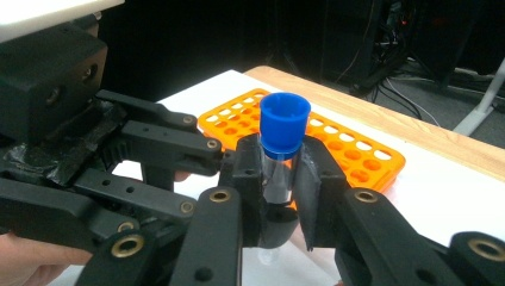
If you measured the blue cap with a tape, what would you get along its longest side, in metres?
0.021
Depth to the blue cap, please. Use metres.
0.080
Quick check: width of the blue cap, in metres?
0.014
